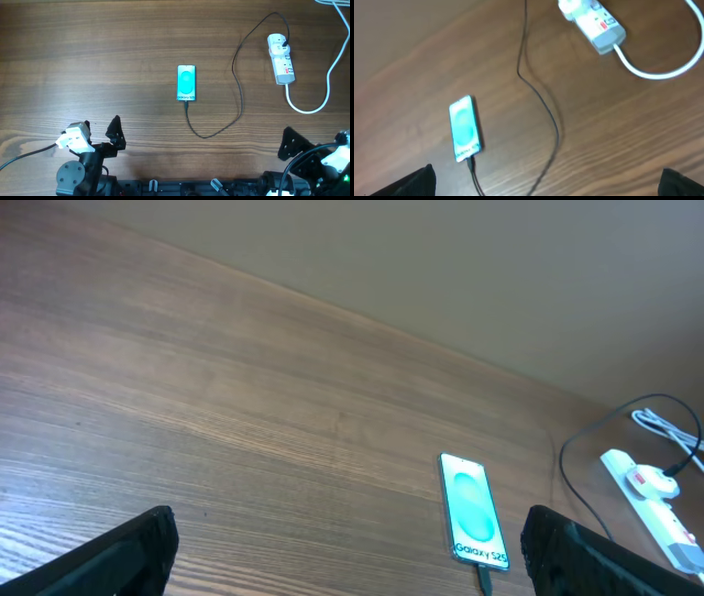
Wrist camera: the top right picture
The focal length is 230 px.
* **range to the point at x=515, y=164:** 45.6 cm
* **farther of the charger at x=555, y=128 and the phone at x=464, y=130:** The phone
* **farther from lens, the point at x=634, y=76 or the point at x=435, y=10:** The point at x=435, y=10
